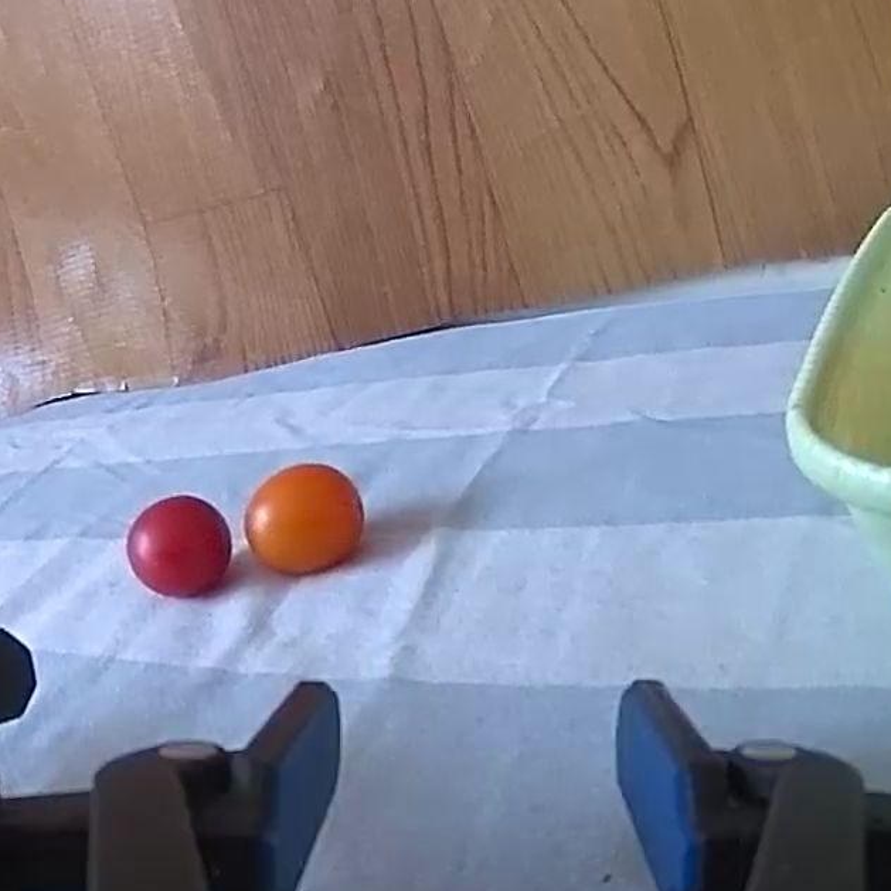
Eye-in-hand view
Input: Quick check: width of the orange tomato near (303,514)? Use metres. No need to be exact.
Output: 0.03 m
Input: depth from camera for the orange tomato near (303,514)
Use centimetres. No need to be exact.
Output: 27 cm
